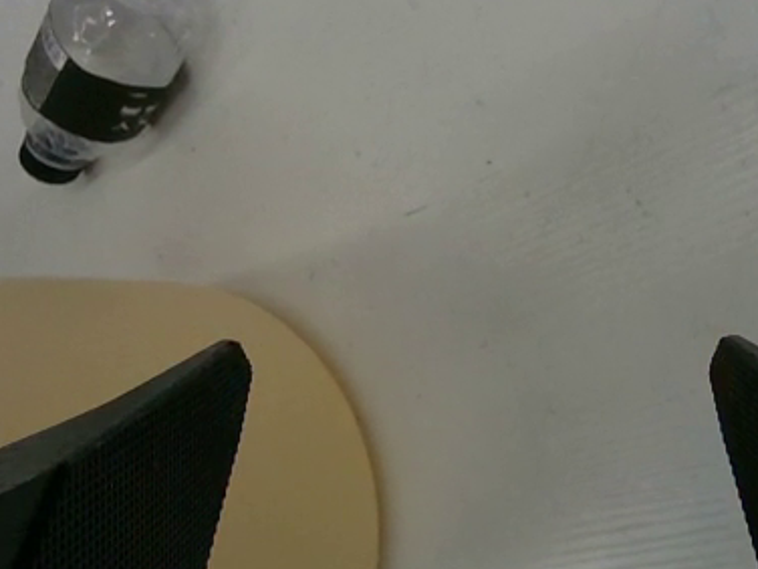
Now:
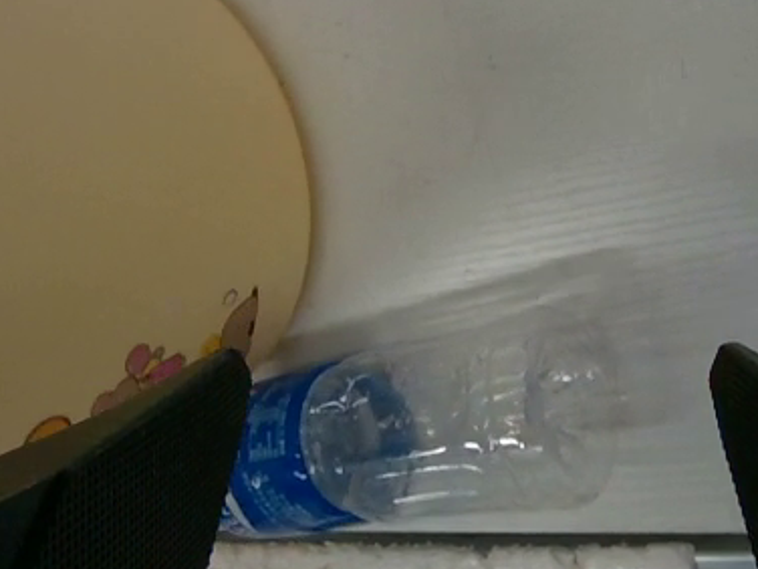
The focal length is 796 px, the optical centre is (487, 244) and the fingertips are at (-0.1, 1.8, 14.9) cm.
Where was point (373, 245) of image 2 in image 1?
out of view
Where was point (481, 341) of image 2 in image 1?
out of view
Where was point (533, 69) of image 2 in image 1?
[587, 414]
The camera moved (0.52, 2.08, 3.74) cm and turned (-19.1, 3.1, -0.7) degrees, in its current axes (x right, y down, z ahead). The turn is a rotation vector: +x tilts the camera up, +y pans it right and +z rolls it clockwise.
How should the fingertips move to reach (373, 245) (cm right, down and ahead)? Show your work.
Same point in image 1: out of view, so can't triangulate
Estimated depth ≈ 31.2 cm
Right of the camera = (x - centre x) × depth / focal length = (373 - 487) × 31.2 / 796 = -4.5 cm
Down from the camera = (y - centre y) × depth / focal length = (245 - 244) × 31.2 / 796 = 0.0 cm
Offset = (right, down, depth) - fingertips = (-4.5, 0.0, 31.2) - (-0.1, 1.8, 14.9) = (-4.4, -1.8, 16.3) cm
Would closing now pinch that exact spot? no
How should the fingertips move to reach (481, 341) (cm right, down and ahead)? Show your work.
Same point in image 1: out of view, so can't triangulate
Estimated depth ≈ 30.1 cm
Right of the camera = (x - centre x) × depth / focal length = (481 - 487) × 30.1 / 796 = -0.2 cm
Down from the camera = (y - centre y) × depth / focal length = (341 - 244) × 30.1 / 796 = 3.7 cm
Offset = (right, down, depth) - fingertips = (-0.2, 3.7, 30.1) - (-0.1, 1.8, 14.9) = (-0.1, 1.9, 15.2) cm
Would closing now pinch that exact spot? no
